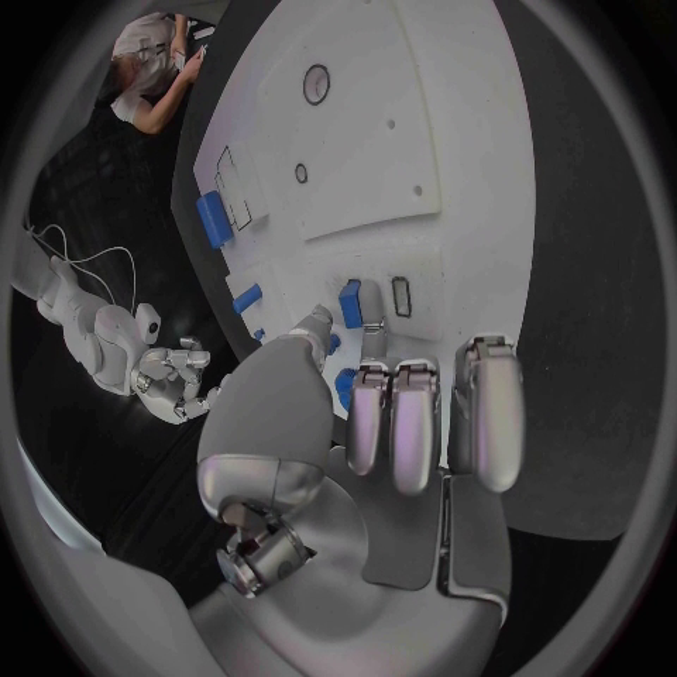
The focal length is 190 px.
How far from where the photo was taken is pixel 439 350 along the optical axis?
130mm

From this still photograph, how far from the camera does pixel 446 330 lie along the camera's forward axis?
12.0cm

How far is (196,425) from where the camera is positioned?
1.127 meters

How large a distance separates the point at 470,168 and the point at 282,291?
0.202m

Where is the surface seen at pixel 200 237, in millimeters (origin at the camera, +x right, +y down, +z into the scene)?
(-315, -182, 341)

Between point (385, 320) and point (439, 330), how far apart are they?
3.9 centimetres

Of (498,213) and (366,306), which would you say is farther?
(366,306)

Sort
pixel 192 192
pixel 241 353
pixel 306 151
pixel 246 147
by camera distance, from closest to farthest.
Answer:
pixel 306 151, pixel 246 147, pixel 192 192, pixel 241 353

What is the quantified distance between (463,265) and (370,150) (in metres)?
0.073

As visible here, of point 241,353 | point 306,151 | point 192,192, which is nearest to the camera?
point 306,151

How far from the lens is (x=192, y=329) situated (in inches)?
34.94

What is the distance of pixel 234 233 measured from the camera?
225 millimetres

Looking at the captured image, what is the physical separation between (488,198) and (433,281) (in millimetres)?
48

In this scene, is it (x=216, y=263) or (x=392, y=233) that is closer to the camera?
(x=392, y=233)

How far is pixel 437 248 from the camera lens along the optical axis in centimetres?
9.5

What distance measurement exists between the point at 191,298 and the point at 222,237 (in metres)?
0.953

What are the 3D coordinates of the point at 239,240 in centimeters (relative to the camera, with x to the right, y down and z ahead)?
(-14.0, -10.8, 22.8)

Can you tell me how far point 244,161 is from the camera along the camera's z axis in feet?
0.454

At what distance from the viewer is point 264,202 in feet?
0.530

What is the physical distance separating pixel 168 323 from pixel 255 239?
1.049 meters

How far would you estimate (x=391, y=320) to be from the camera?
136mm

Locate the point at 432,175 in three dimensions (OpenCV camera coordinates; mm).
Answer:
(44, -64, 75)

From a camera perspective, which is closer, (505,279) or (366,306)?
(505,279)
